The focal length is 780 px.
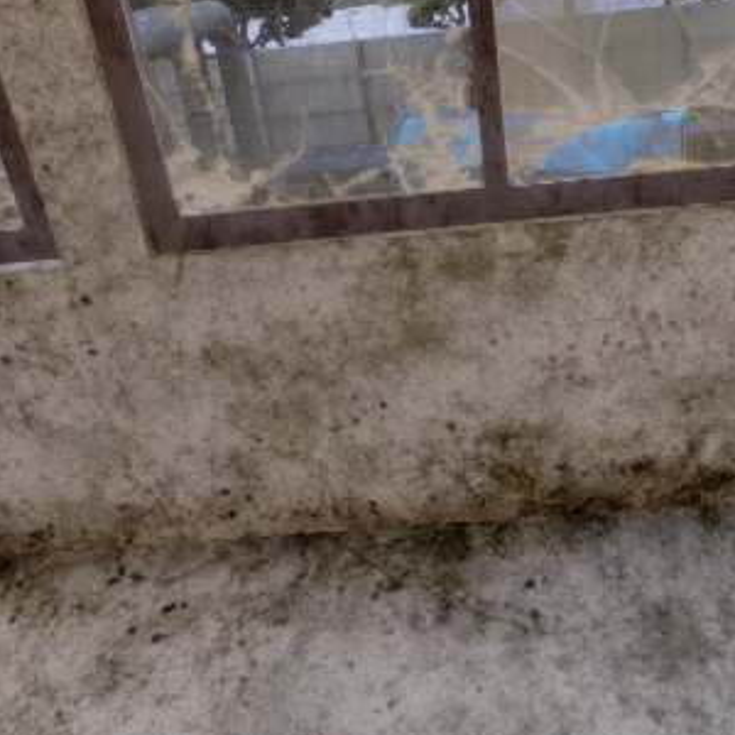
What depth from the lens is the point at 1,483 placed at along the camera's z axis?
2200 millimetres

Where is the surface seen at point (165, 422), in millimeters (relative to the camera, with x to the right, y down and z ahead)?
(-481, 119, 2039)

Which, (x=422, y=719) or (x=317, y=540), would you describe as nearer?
(x=422, y=719)

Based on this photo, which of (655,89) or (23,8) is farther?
(655,89)

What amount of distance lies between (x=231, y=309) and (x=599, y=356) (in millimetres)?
858

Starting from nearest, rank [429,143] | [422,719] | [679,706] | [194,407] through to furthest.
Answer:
[679,706] < [422,719] < [194,407] < [429,143]

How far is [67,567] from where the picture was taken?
7.33 feet

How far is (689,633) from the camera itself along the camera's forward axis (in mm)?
1664

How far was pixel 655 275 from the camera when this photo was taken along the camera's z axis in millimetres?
1670

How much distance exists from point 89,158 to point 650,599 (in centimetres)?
155

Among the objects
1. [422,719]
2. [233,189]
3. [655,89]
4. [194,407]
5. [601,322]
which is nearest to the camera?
[422,719]

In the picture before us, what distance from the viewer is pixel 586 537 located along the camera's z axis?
1952 mm

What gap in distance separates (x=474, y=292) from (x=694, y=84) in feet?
69.2

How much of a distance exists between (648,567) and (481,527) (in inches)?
16.7

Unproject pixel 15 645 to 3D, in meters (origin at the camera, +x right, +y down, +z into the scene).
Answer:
(-0.79, 0.62, 2.03)

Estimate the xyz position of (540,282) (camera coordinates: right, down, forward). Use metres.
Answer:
(0.39, -0.19, 1.72)

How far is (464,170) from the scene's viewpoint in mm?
14486

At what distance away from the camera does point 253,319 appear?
6.10 ft

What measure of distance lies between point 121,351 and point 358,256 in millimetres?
626

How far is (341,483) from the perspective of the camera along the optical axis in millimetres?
2070

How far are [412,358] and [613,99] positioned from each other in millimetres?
20671

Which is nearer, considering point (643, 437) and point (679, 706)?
point (679, 706)

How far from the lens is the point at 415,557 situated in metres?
2.01
